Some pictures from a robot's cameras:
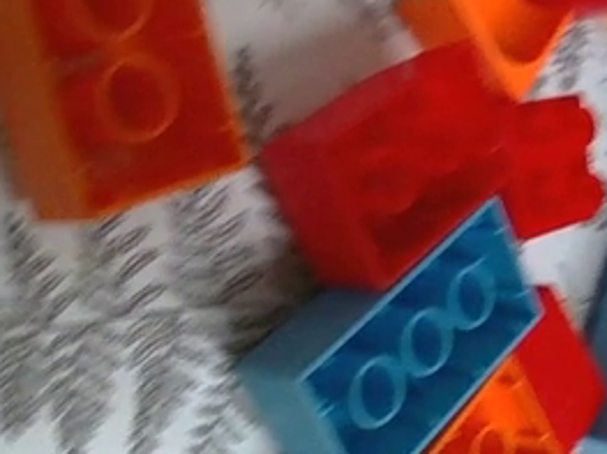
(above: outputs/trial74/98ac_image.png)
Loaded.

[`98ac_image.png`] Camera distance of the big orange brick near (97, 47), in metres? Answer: 0.14 meters
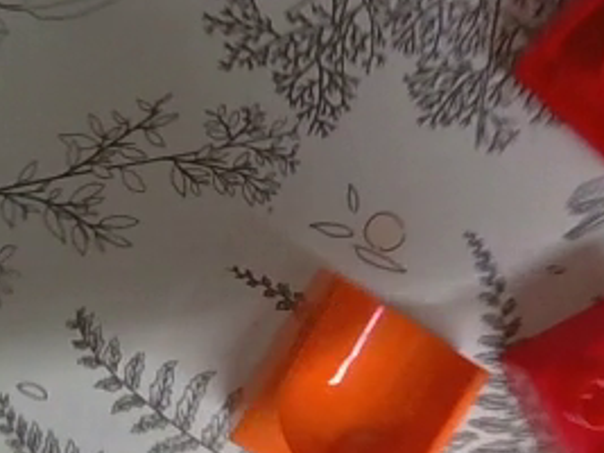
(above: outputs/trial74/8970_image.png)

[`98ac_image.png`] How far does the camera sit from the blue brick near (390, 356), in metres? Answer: 0.18 meters
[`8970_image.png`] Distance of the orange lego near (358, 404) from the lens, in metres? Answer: 0.15 meters
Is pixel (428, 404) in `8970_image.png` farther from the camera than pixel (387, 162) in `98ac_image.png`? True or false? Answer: false
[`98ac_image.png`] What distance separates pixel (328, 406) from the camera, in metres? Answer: 0.17 meters
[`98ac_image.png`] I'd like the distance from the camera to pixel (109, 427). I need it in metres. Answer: 0.16 meters
